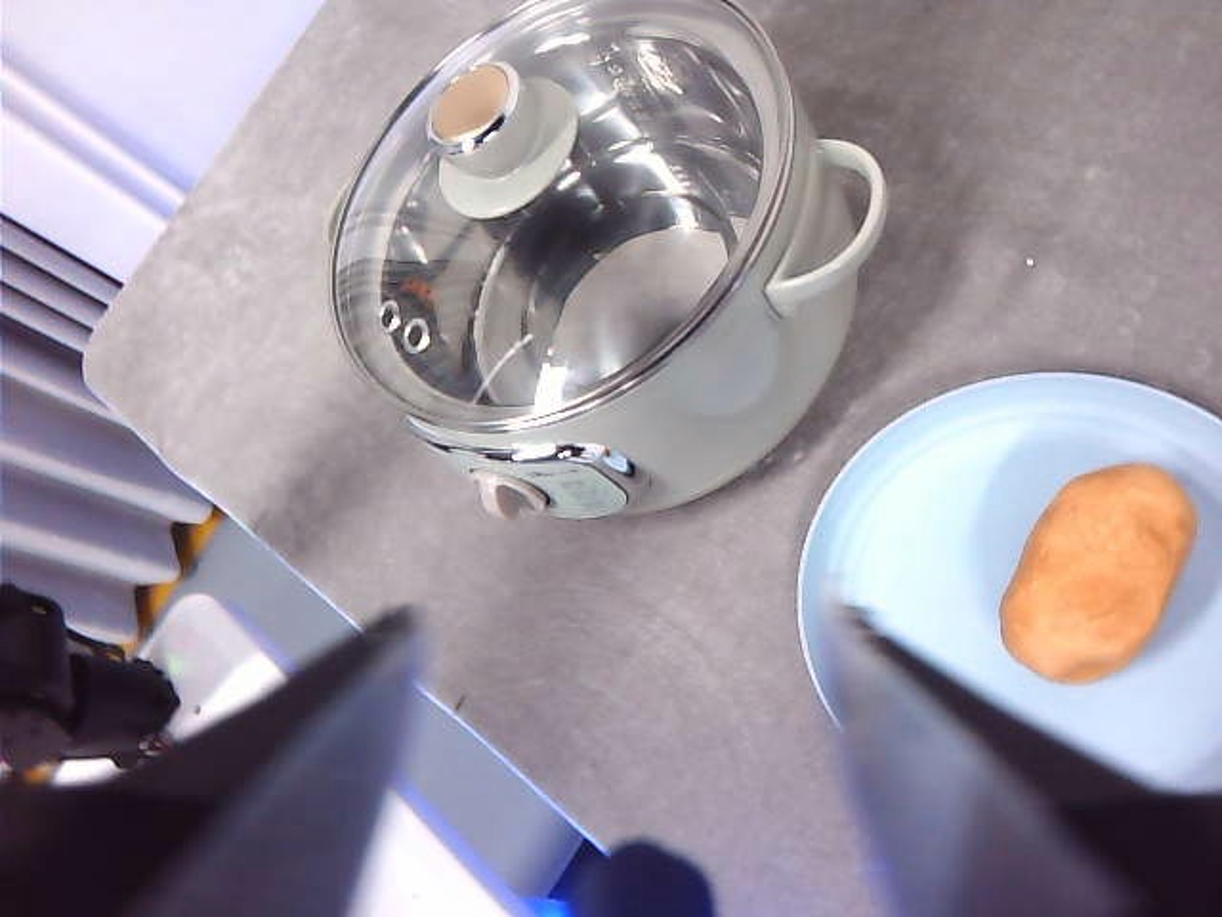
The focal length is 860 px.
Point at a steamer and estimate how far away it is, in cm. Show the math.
Position in the image: (631, 365)
Edges: (415, 429), (793, 89)
Size in the image = √((793 − 415)² + (429 − 89)²) = 508 px
Real size ≈ 21.7 cm
Depth = focal length × real size ÷ size in the image = 860 × 21.7 ÷ 508 = 36.7 cm
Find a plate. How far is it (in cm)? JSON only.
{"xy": [917, 554], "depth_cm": 39.9}
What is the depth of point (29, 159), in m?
1.031
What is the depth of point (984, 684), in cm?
37.0
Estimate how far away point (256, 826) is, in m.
0.081
